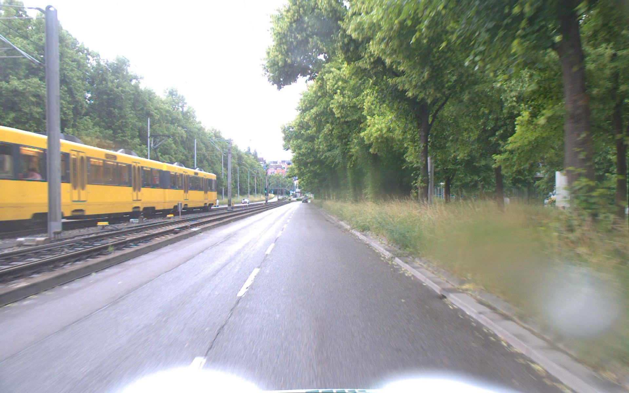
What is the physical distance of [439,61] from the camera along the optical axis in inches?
464

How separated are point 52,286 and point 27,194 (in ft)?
38.5

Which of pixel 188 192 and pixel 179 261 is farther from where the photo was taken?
pixel 188 192

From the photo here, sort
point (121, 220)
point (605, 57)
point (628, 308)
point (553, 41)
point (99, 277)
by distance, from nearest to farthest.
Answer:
point (628, 308)
point (553, 41)
point (99, 277)
point (605, 57)
point (121, 220)

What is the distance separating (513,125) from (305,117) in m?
10.5

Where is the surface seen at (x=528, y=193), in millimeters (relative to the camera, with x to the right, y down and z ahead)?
(24743, -35, 62547)

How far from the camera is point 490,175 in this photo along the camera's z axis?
3816 centimetres

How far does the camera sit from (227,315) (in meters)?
6.81

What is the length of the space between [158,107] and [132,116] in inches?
587

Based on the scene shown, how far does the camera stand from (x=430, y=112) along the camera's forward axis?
20.0 meters

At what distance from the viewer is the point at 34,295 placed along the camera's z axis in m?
7.84

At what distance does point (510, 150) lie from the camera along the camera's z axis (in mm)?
24020

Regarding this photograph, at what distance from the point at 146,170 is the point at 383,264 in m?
22.9

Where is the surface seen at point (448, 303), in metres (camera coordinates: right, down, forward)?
(1.87, 1.52, 7.64)

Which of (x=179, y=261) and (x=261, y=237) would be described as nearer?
(x=179, y=261)

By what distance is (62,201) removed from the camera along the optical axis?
17.7 metres

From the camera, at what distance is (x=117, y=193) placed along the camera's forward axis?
2682 centimetres

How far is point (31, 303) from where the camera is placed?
7348 mm

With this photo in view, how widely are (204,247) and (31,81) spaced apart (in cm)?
3368

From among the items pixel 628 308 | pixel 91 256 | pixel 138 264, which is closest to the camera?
pixel 628 308

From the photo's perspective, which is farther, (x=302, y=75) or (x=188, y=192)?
(x=188, y=192)

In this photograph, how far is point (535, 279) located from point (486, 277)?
1.48m

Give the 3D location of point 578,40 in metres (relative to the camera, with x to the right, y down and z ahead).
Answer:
(3.48, -1.95, 7.11)
